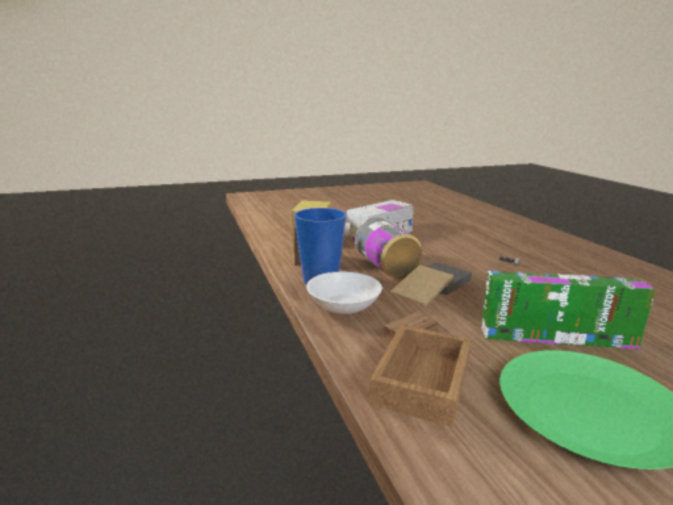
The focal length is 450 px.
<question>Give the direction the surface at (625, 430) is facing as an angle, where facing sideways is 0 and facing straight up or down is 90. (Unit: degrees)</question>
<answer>90</answer>
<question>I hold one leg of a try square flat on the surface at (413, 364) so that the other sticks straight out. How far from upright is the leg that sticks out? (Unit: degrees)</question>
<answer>0</answer>
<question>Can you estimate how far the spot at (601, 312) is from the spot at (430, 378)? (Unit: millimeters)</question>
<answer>227</answer>
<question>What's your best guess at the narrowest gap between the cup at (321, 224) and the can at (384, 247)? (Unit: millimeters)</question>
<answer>54</answer>
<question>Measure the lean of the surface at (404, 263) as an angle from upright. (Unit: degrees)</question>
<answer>0</answer>
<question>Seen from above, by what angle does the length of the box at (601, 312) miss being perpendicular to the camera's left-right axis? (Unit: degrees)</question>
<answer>84</answer>
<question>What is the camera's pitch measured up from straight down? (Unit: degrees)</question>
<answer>70</answer>
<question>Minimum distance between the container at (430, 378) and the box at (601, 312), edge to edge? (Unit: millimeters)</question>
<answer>59</answer>
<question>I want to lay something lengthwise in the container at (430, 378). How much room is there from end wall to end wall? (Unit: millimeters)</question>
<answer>97</answer>
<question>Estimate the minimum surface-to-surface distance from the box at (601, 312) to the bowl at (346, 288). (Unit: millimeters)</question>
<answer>133</answer>
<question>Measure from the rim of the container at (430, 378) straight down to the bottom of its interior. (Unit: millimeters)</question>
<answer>22</answer>
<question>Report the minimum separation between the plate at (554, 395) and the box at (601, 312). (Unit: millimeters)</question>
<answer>41</answer>
